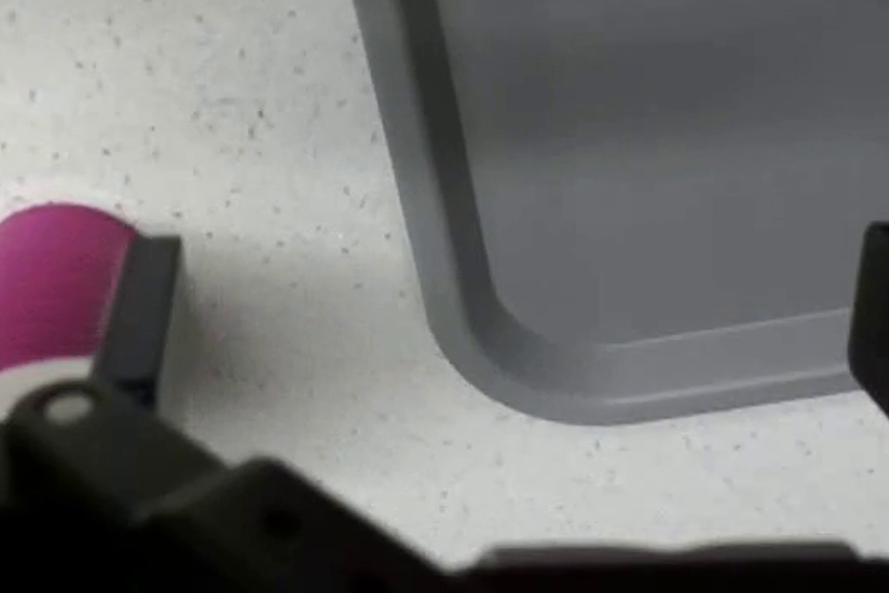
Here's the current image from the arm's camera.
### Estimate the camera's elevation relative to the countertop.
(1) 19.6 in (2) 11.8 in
2

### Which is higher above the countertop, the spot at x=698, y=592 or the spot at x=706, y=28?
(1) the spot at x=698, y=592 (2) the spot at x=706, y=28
1

